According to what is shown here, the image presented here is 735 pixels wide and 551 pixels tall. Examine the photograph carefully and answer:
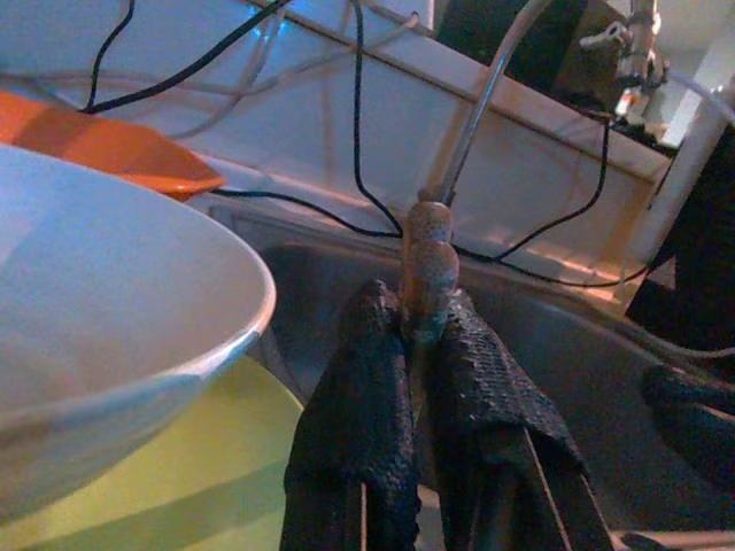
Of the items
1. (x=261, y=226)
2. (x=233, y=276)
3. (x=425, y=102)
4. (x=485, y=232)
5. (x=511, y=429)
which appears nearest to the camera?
(x=511, y=429)

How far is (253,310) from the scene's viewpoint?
116mm

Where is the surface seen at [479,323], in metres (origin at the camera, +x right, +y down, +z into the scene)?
(0.020, 0.007, 0.083)

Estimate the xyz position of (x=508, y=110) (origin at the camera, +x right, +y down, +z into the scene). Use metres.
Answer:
(0.165, -0.204, 0.542)

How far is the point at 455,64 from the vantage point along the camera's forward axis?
1.638 ft

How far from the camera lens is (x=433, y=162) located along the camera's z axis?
1.863 ft

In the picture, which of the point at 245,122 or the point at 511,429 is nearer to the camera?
the point at 511,429

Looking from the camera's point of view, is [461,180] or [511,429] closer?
[511,429]

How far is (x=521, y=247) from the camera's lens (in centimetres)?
66.7

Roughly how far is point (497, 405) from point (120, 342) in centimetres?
13.1

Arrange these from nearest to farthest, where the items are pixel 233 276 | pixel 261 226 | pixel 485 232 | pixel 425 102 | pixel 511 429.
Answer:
pixel 511 429 → pixel 233 276 → pixel 261 226 → pixel 425 102 → pixel 485 232

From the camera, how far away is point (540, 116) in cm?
55.6

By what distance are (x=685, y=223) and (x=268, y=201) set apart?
49.7 centimetres

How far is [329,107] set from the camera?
1.667 feet

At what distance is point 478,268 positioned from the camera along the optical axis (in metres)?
0.622

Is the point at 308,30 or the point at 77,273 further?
the point at 308,30

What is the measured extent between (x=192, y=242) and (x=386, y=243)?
0.408 metres

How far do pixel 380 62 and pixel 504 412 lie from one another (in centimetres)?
49.9

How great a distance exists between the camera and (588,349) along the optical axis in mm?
571

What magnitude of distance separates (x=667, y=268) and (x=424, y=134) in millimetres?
344

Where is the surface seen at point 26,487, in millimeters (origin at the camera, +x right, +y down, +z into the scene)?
(-51, 30, 69)

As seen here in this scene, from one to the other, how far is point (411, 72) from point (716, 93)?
365 millimetres

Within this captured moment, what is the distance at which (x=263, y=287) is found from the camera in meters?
0.125
